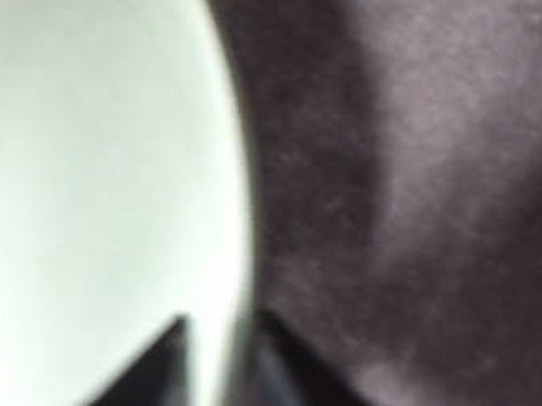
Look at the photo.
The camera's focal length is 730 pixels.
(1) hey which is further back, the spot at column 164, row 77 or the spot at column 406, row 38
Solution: spot at column 164, row 77
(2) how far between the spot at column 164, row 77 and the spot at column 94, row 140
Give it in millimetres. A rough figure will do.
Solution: 27
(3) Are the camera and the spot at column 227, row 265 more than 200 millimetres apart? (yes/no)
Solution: No
